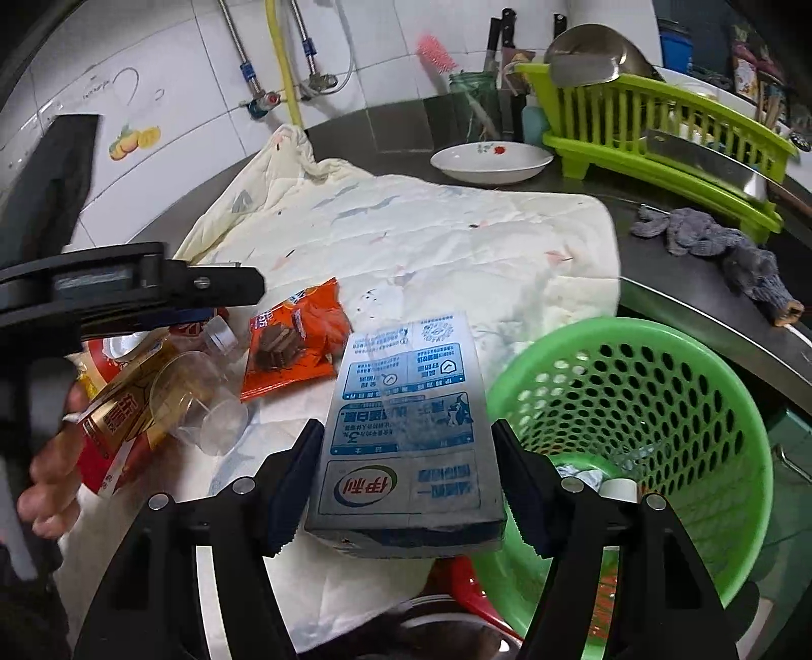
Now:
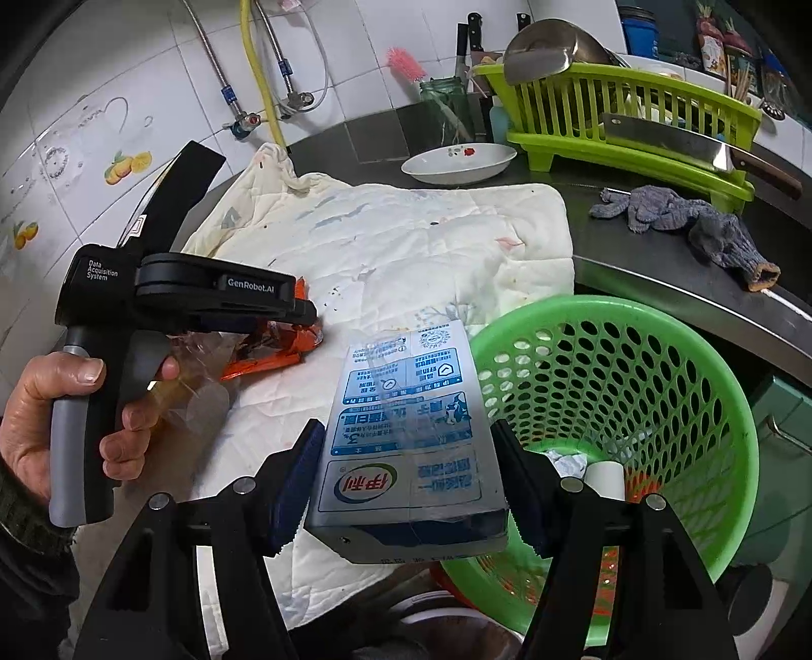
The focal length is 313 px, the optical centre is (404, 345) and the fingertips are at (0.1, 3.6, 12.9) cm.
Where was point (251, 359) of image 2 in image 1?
[275, 369]
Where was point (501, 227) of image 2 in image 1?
[551, 239]
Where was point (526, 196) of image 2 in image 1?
[573, 208]
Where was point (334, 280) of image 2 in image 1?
[367, 281]
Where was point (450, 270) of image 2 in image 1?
[503, 283]
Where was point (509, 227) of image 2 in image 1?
[560, 240]
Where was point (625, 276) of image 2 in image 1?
[661, 300]
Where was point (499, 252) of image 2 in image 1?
[547, 266]
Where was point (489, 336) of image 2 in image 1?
[534, 356]
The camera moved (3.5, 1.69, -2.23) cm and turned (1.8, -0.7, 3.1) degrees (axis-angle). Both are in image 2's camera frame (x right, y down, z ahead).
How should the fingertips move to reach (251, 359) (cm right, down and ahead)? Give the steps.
In image 1: (275, 369)
Lens distortion: too large to triangulate
Depth ~ 21.9 cm
Right of the camera ~ -11.7 cm
Down from the camera ~ 1.1 cm
From the fingertips = (right, down, depth) - fingertips = (-11.7, 1.1, 21.9) - (0.1, 3.6, 12.9) = (-11.8, -2.5, 9.0) cm
If I closed now, would that point be between the fingertips? no
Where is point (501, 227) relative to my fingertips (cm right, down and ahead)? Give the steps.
In image 1: (551, 239)
Lens distortion: too large to triangulate
Depth ~ 26.0 cm
Right of the camera ~ 8.8 cm
Down from the camera ~ -10.7 cm
From the fingertips = (right, down, depth) - fingertips = (8.8, -10.7, 26.0) - (0.1, 3.6, 12.9) = (8.7, -14.3, 13.1) cm
If I closed now, would that point be between the fingertips? no
